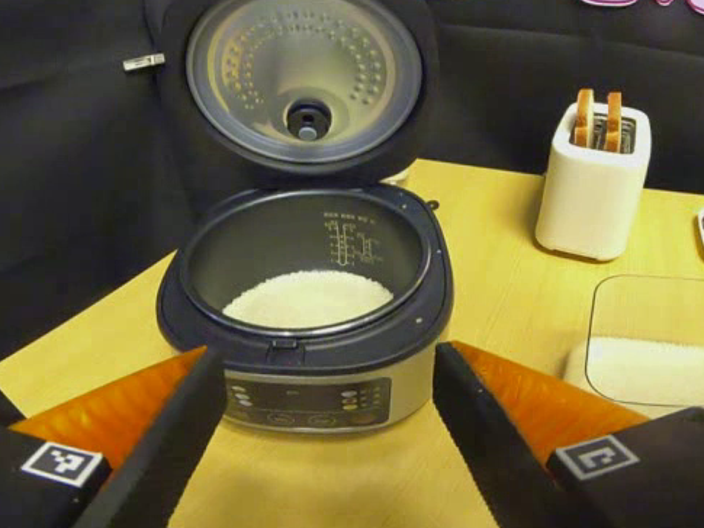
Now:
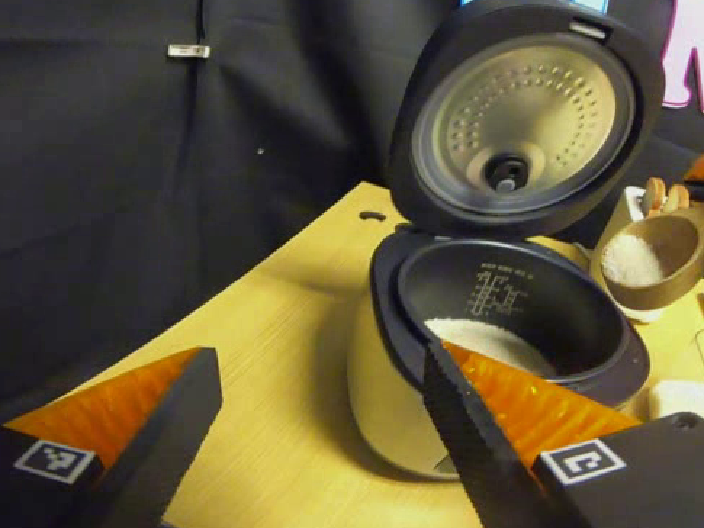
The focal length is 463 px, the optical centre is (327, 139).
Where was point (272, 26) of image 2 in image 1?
hidden
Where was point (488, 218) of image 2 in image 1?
[318, 167]
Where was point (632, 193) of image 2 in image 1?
[571, 110]
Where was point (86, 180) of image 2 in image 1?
[80, 191]
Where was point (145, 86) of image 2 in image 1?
[111, 102]
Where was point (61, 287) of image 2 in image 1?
[84, 285]
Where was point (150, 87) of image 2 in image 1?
[115, 102]
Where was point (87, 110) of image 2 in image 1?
[64, 133]
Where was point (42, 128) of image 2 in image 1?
[28, 155]
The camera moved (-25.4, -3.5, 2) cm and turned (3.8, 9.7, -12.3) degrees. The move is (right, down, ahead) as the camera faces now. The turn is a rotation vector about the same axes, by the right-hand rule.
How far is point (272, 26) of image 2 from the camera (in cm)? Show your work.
Same point in image 1: hidden, so can't triangulate
Estimated depth ≈ 96.1 cm
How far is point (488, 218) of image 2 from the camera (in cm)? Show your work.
Same point in image 1: (318, 167)
Lens distortion: too large to triangulate
Estimated depth ≈ 42.4 cm
